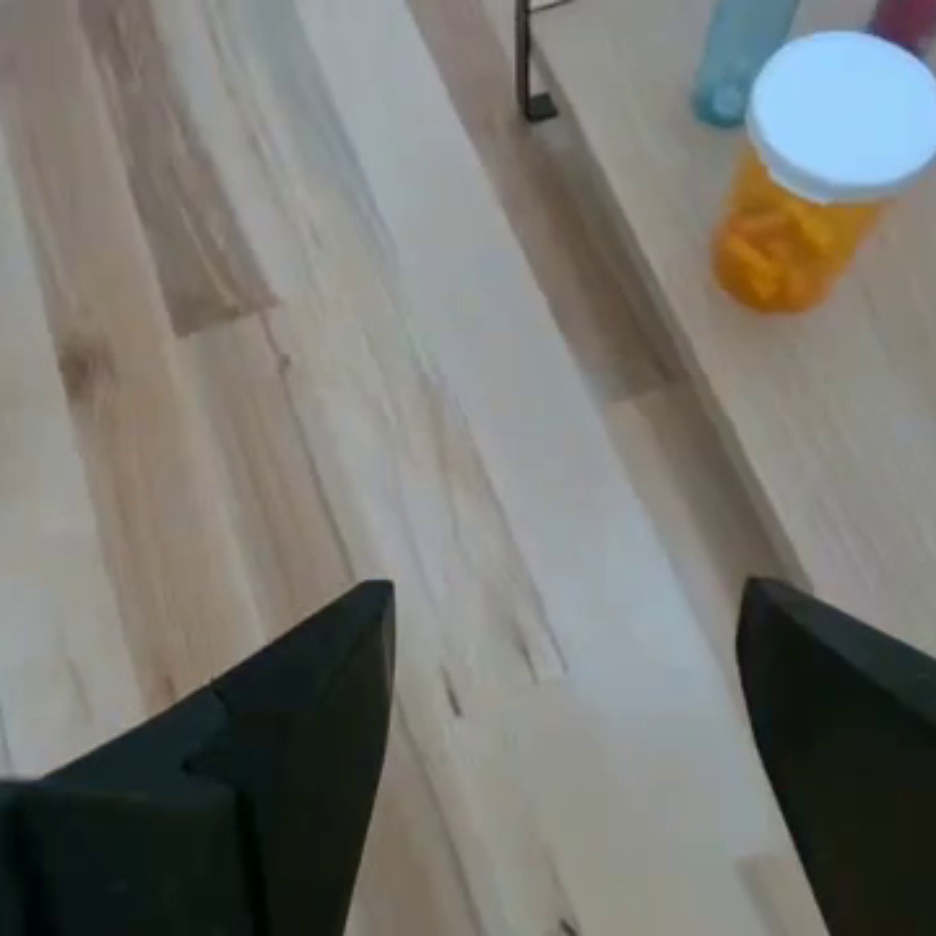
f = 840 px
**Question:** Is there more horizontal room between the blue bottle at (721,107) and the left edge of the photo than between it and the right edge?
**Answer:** Yes

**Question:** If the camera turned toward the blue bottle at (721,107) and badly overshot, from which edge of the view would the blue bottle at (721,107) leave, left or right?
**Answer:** Left

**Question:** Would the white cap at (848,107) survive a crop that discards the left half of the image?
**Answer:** Yes

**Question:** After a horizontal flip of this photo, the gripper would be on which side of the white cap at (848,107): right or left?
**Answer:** Right

